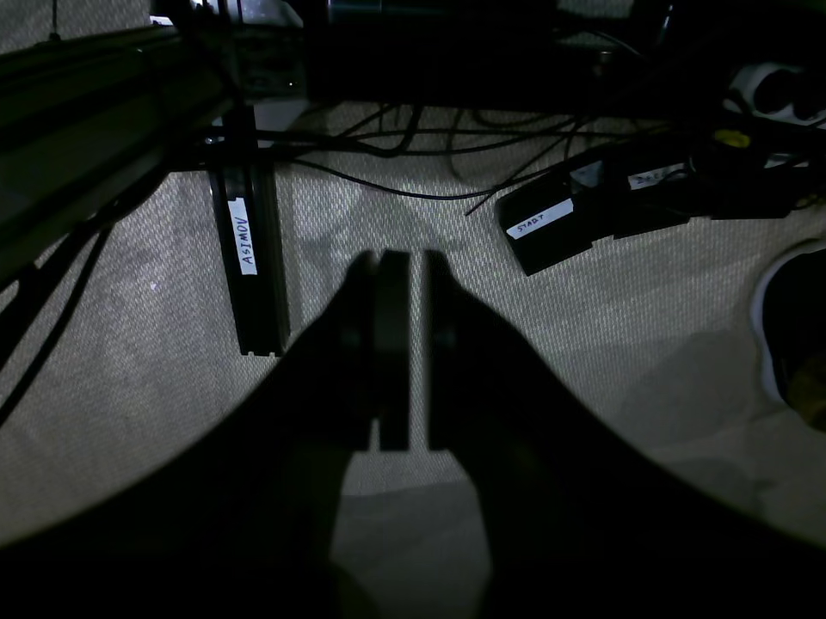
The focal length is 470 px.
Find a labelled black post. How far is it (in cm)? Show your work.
Position in the image: (242, 235)
Opposite edges: (224, 263), (282, 256)
Apparent size = √((282 - 224)² + (263 - 256)²) = 58 px
Physical size ≈ 7.2 cm
Depth = focal length × physical size / apparent size = 470 × 7.2 / 58 = 58.3 cm
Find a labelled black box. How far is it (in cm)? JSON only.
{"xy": [545, 228], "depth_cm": 57.9}
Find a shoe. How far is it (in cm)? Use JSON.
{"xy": [804, 313], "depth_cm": 63.3}
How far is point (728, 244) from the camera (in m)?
0.634
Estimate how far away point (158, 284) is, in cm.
61.6
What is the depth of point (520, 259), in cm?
60.9
